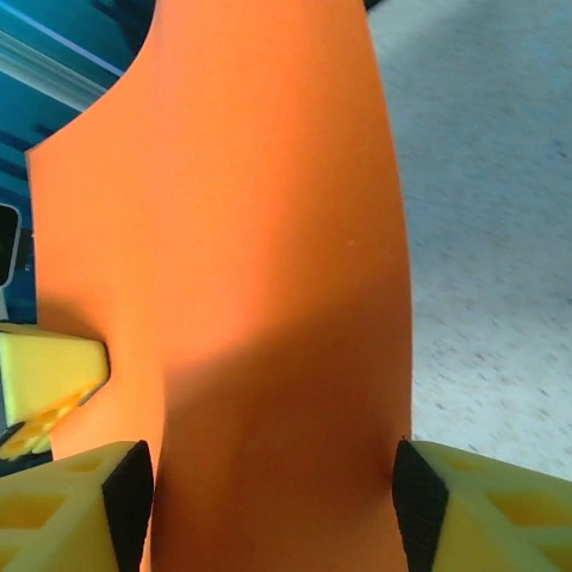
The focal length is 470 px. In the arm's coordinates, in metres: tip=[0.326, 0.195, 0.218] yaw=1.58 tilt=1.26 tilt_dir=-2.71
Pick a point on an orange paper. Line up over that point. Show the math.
Orange paper: at (219, 213)
Where the gripper would land: (272, 464)
Offset right in the image ≈ 0.013 m (measured in the arm's xy plane; from this camera angle, the point appears left of the landing spot)
Offset up in the image ≈ 0.044 m
Image right, in the arm's axes = (cos(yaw), sin(yaw)) = (cos(1.58), sin(1.58)) = (-0.009, 1.000)
Image up, in the arm's axes = (-sin(yaw), cos(yaw)) = (-1.000, -0.009)
Move = offset right × image right + offset up × image up = 0.013 × (-0.009, 1.000) + 0.044 × (-1.000, -0.009) = (-0.044, 0.013) m
Goal = tip + move = (0.326, 0.195) + (-0.044, 0.013) = (0.282, 0.208) m
Length of the move = √((-0.044)² + 0.013²) = 0.046 m
Lined up to begin with (within 0.02 m)? 0.046 ≥ 0.02, so no
